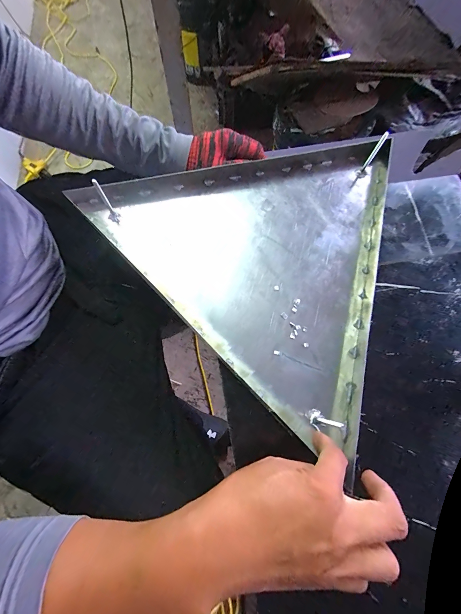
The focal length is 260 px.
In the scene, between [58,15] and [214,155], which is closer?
[214,155]

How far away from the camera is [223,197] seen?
1.218 feet

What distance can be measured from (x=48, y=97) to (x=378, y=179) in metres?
0.454

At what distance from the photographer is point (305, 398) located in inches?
11.21

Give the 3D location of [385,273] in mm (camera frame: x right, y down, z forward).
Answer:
(204, -45, 337)

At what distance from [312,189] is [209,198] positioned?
0.153 metres

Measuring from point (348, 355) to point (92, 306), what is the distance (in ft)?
1.151

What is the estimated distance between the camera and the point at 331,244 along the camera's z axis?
347 mm

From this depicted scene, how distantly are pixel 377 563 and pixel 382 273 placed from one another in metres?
0.291

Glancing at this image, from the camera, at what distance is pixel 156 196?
36.5 centimetres

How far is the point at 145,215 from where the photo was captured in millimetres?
364

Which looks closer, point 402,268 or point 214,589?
point 214,589

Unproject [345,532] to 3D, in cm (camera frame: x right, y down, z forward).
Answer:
(7.9, 15.5, 17.6)

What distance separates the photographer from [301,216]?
0.358m

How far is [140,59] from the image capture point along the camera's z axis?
53.37 inches

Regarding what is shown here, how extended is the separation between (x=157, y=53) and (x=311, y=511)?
6.329 feet

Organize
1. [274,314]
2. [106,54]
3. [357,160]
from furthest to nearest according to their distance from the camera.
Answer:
1. [106,54]
2. [357,160]
3. [274,314]

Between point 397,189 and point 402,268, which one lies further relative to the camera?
point 397,189

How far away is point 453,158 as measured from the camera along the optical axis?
0.846 m

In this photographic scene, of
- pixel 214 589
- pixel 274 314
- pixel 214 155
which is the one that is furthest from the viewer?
pixel 214 155

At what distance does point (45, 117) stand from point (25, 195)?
0.105 meters

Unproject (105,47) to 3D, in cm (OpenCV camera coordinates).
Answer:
(-74.0, -153.6, 151.3)

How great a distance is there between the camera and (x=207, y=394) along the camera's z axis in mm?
843
